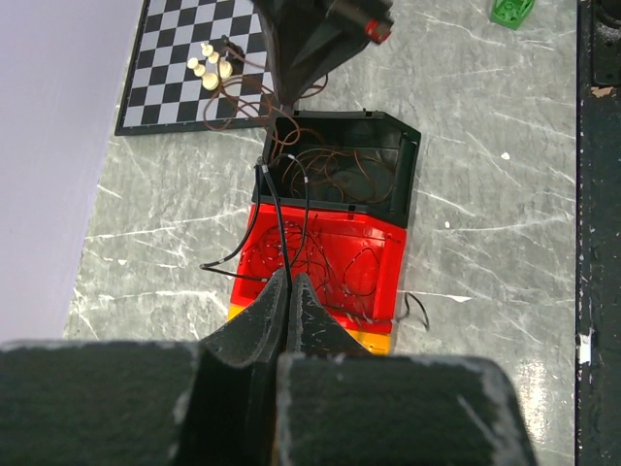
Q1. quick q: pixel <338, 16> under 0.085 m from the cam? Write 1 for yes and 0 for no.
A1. 0

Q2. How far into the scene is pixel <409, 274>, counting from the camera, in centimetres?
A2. 45.7 cm

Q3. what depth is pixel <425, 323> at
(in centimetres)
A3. 44.0 cm

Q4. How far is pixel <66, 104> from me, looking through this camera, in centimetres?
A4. 59.4 cm

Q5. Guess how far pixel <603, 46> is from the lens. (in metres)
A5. 0.433 m

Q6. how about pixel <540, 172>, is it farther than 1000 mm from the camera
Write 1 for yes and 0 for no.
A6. 0

